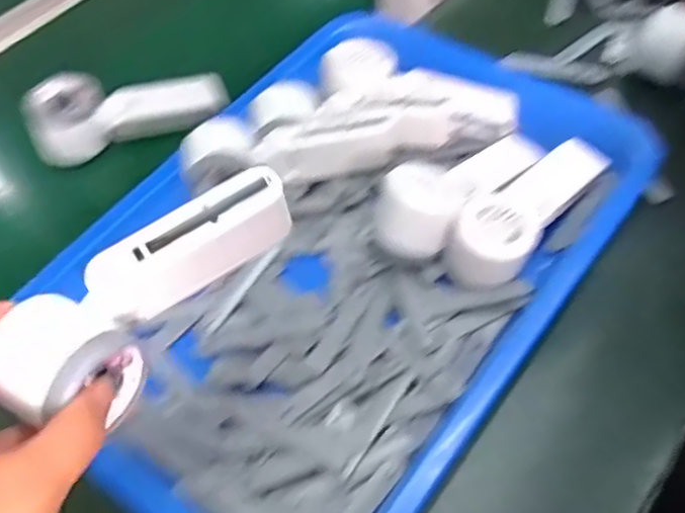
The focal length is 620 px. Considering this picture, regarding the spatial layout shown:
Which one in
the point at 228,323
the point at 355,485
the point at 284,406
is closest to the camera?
the point at 355,485

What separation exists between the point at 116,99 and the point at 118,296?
14.29 inches

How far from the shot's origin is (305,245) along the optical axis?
51.0 cm

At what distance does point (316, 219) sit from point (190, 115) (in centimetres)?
20.0

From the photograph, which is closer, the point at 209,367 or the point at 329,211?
the point at 209,367

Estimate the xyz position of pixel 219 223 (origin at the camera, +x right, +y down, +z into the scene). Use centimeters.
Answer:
(-6.0, -1.4, 30.1)

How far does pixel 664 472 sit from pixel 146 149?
53.1cm

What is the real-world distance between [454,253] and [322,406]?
0.509ft

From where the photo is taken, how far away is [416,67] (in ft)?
1.983

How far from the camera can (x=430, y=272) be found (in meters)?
0.478

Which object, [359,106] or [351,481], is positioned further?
[359,106]

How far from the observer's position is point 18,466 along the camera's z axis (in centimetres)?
21.9

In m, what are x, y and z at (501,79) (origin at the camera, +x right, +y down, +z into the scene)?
(0.139, -0.151, 0.583)

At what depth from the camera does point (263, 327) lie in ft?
1.507

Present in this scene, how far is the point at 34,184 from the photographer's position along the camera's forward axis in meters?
0.648

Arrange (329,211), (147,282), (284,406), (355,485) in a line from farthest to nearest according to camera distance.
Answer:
(329,211) → (284,406) → (355,485) → (147,282)

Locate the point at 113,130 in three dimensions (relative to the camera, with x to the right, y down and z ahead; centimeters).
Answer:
(-21.6, -11.5, 60.1)

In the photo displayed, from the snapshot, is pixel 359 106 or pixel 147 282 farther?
pixel 359 106

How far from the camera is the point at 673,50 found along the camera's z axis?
0.563 metres

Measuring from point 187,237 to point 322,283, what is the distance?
0.197m

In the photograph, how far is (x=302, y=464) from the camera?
38.8 centimetres

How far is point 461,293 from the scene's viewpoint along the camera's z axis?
1.529 ft

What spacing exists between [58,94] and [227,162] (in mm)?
206
